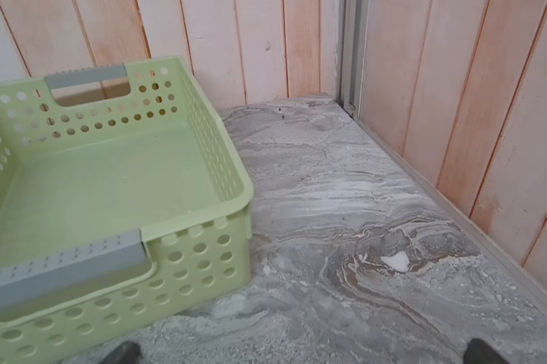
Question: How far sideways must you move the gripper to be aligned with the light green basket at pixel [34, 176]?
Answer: left 281 millimeters

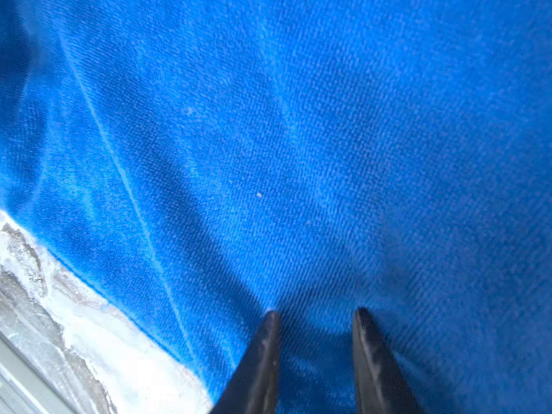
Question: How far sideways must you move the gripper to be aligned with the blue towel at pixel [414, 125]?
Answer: right 28 millimeters

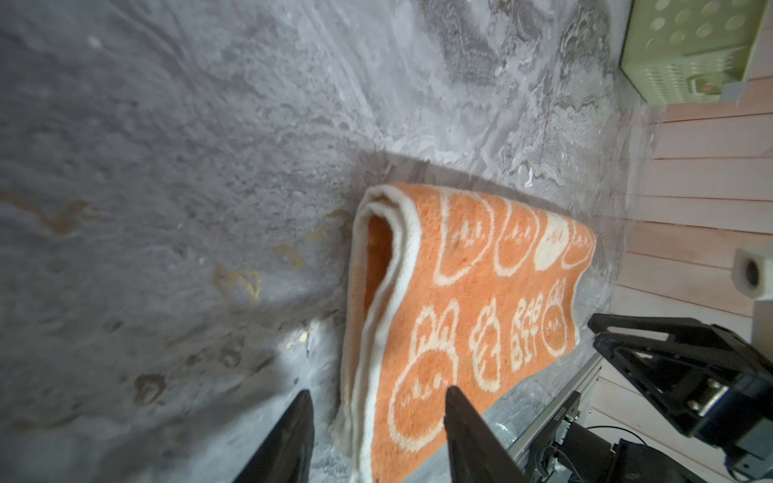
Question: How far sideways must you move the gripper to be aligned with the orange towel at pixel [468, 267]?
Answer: right 45 millimeters

